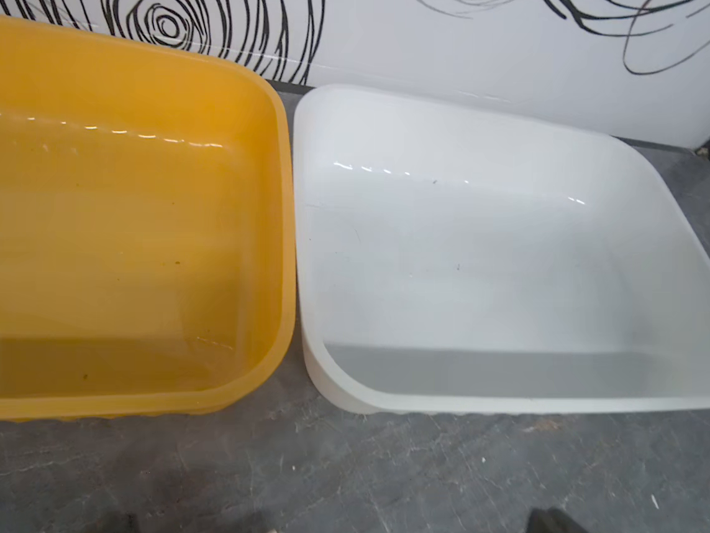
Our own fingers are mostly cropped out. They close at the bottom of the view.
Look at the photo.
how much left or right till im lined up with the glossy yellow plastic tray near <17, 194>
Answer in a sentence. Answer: I'd say 22.2 cm to the left.
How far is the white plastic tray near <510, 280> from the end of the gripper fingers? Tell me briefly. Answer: Looks like 33.3 cm.
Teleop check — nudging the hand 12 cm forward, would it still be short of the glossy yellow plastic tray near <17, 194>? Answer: Yes
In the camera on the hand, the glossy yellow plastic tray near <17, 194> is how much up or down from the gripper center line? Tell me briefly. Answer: Just 1.1 cm up.
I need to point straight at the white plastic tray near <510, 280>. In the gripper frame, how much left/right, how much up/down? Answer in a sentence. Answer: It's 16.4 cm to the right and 7.6 cm down.
